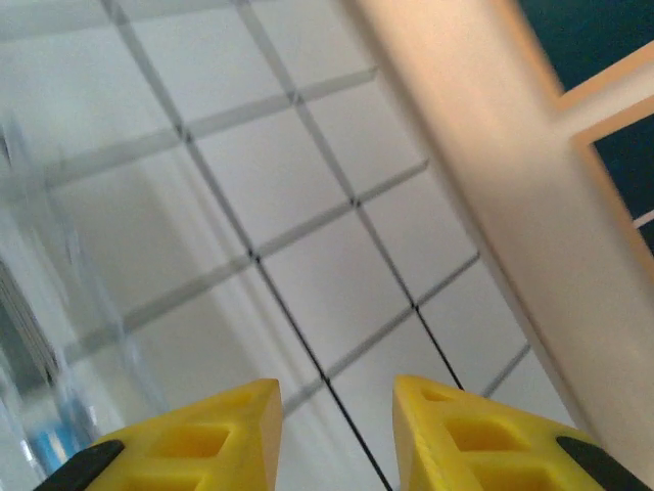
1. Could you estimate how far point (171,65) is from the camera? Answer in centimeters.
28.8 centimeters
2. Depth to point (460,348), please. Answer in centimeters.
34.5 centimeters
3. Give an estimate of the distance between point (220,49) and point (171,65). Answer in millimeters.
43 millimeters
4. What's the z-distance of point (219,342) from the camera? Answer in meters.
0.258 meters
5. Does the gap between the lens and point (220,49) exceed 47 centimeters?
no
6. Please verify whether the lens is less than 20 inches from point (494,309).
yes
